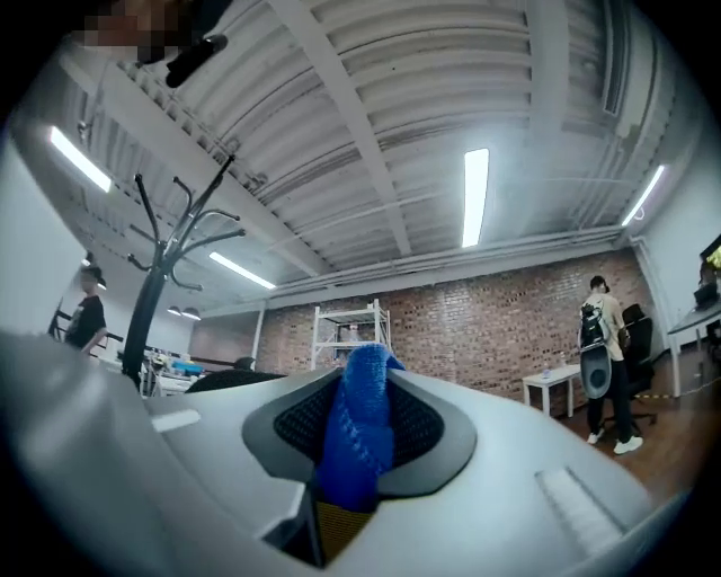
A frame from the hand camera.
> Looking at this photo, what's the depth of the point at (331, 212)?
214 centimetres
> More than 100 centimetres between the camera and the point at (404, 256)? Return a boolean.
true
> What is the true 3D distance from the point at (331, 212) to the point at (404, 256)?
125 centimetres
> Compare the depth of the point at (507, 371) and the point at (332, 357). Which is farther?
the point at (332, 357)
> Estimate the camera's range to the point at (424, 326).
248 centimetres
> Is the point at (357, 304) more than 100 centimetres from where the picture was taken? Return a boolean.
true
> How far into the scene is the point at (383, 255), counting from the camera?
298 centimetres
